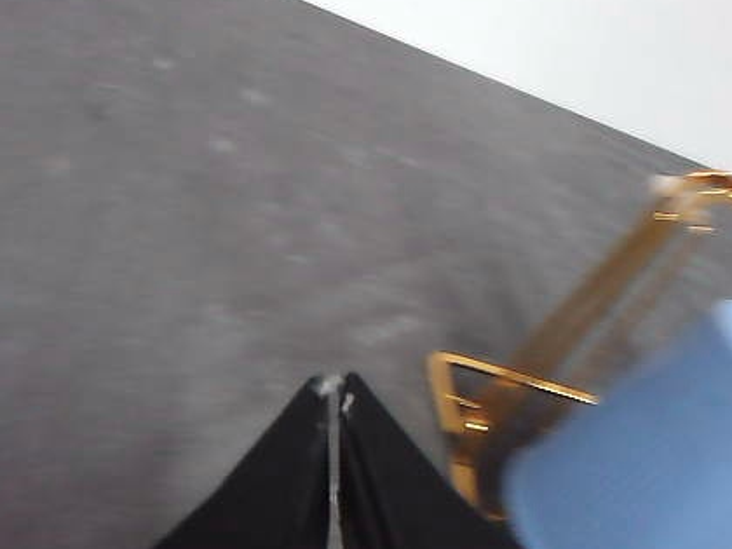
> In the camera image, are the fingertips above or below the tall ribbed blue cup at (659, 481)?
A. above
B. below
A
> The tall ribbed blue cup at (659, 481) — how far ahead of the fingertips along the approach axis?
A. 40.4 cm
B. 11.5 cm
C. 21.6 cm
B
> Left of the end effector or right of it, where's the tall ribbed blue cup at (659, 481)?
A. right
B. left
A
